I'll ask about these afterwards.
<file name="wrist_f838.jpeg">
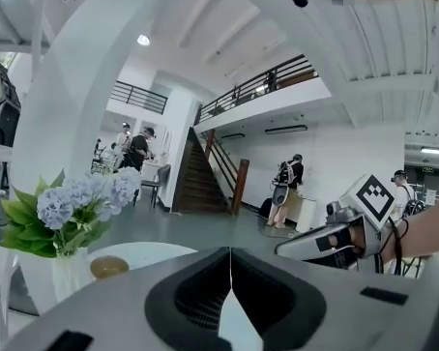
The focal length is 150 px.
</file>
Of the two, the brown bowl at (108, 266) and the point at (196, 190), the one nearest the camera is the brown bowl at (108, 266).
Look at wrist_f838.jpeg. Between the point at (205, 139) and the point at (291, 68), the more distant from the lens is the point at (205, 139).
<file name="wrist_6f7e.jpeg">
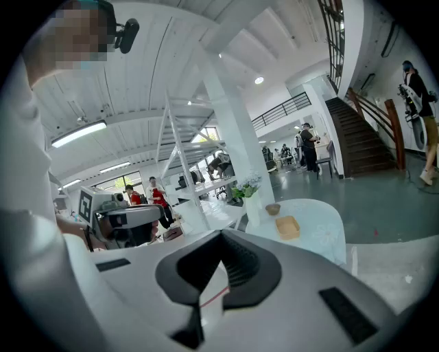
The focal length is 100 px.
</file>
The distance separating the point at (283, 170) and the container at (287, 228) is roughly 4.1 meters.
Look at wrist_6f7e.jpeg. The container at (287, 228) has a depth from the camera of 0.5 meters.
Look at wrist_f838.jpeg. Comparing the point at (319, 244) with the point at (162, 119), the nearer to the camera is the point at (319, 244).
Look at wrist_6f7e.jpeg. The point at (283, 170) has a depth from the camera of 3.9 meters.
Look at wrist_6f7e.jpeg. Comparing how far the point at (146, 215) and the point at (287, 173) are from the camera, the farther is the point at (287, 173).
